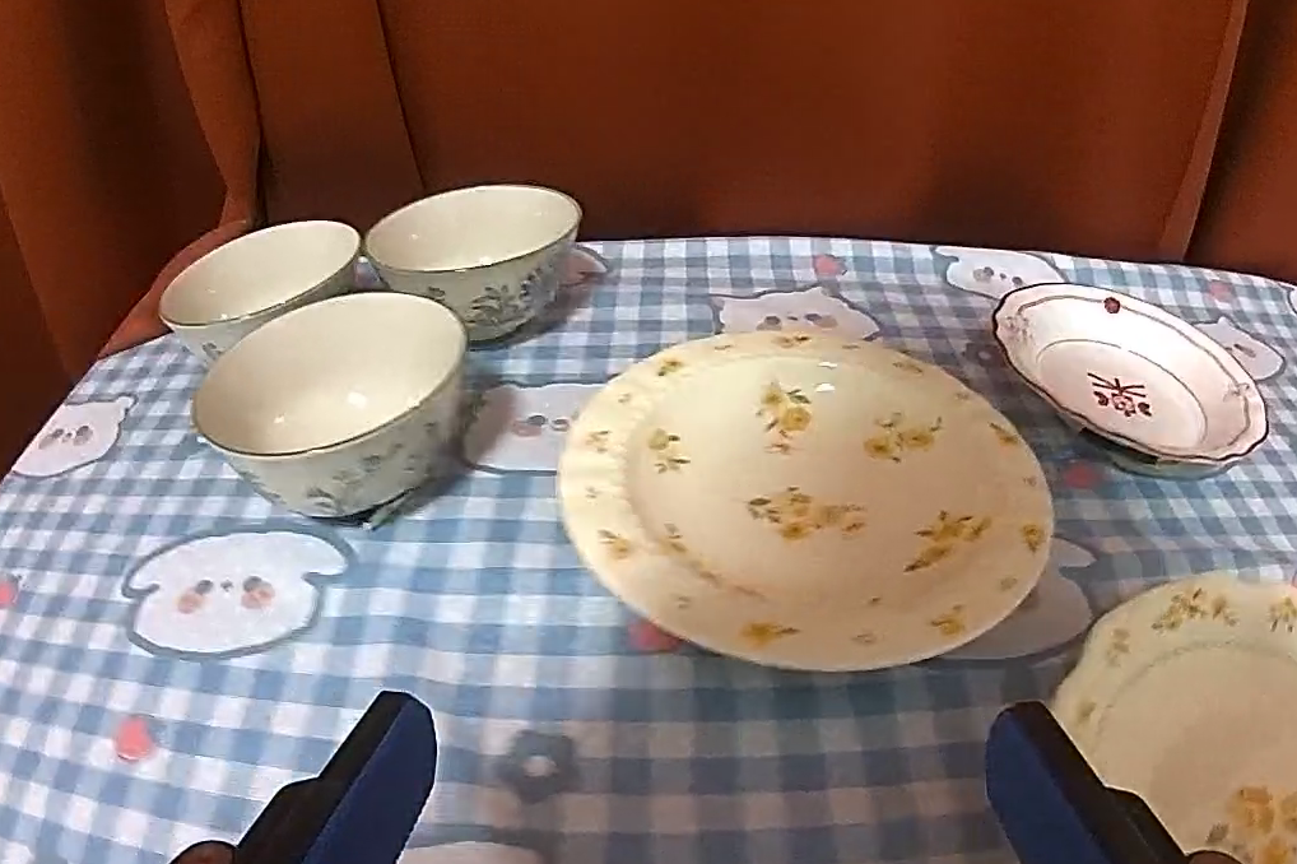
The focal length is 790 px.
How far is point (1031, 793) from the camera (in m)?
0.091
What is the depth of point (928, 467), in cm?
34.8
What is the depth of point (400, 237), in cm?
42.4
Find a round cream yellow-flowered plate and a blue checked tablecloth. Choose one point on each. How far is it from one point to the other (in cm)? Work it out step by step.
Round cream yellow-flowered plate: at (805, 497), depth ≈ 34.3 cm
Blue checked tablecloth: at (497, 618), depth ≈ 29.7 cm
Offset across the image ≈ 13.4 cm
Depth offset = 34.3 − 29.7 = 4.6 cm
Total distance = √(offset across the image² + depth offset²) = √(13.4² + 4.6²) = 14.2 cm
